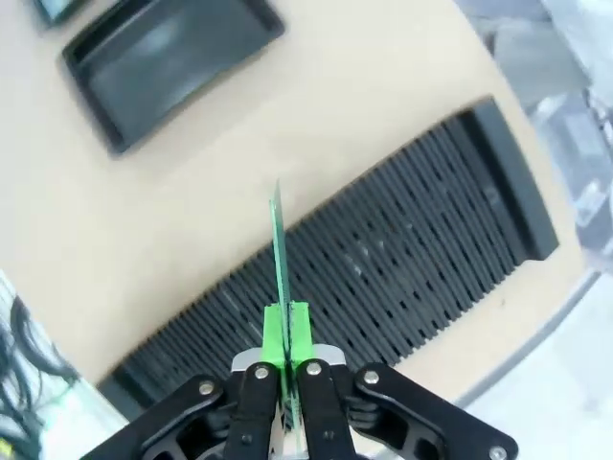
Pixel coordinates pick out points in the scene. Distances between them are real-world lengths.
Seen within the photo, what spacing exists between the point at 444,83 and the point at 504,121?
0.238 ft

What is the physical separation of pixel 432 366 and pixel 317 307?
165 mm

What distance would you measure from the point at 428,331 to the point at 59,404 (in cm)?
62.4

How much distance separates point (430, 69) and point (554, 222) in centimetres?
23.6

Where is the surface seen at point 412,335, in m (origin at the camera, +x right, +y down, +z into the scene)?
(0.105, 0.099, 0.330)

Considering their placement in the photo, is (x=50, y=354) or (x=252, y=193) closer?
(x=252, y=193)

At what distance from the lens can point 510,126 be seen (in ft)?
1.050

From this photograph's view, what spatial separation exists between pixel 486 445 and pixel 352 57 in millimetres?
316

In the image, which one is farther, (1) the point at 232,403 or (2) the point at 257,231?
(2) the point at 257,231

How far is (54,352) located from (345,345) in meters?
0.506

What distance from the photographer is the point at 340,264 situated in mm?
311

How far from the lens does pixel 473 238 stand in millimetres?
317

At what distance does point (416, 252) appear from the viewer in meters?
0.314

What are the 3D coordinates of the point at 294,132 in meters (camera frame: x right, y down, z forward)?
(-0.013, -0.095, 0.304)

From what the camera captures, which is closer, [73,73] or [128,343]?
[73,73]

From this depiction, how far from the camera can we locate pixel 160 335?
0.310m

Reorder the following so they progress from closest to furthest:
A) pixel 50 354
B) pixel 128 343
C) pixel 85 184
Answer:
pixel 85 184 < pixel 128 343 < pixel 50 354

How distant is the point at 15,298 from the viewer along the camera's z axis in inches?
17.43

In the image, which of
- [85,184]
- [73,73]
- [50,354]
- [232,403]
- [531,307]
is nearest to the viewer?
[232,403]

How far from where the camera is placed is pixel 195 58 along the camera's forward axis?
0.280m

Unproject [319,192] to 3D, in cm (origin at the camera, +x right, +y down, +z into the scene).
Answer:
(1.0, -4.2, 31.7)

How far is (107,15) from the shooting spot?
0.242 meters

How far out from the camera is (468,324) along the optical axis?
35.8cm
